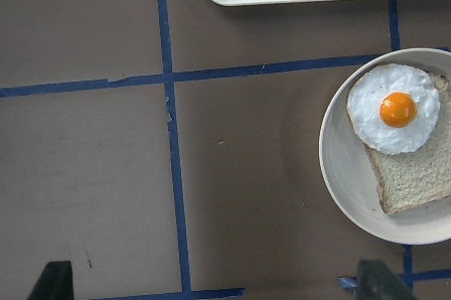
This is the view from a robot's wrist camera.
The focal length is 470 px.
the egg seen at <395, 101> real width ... 9.1cm
